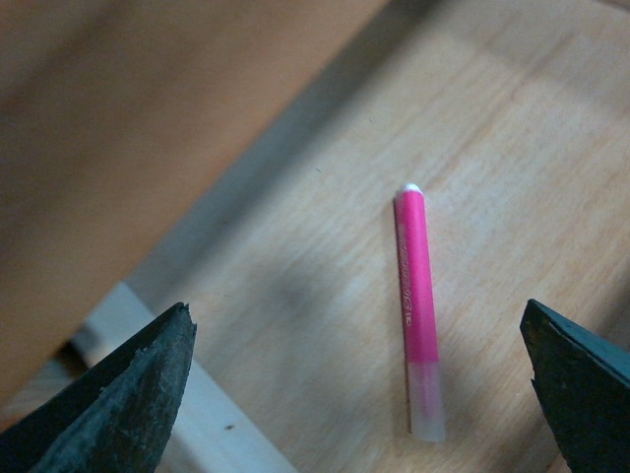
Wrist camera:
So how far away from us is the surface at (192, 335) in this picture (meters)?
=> About 0.104 m.
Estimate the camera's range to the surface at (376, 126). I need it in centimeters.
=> About 26.0 cm.
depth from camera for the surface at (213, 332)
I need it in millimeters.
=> About 220 mm.
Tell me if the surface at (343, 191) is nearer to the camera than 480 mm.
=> Yes.
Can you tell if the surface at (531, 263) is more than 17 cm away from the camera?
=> Yes.
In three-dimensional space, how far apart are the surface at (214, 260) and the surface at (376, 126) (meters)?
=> About 0.136 m.
